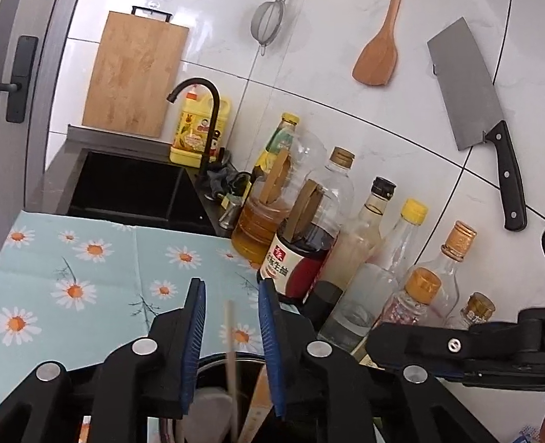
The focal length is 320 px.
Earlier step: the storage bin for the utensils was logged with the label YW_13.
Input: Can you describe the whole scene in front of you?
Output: I'm looking at a kitchen counter with a light blue, flower-patterned covering, a dark sink and a black faucet. Several bottles stand against the white wall, where a wooden spatula, a cleaver and other kitchen tools hang. My black gripper is over a dark container holding utensils.
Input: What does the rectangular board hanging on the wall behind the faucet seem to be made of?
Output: Light brown wood.
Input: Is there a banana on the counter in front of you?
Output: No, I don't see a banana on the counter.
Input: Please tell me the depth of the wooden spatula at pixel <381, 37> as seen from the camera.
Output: 468 mm or so.
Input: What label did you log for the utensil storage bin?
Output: The utensil storage bin was logged with the label YW_13.
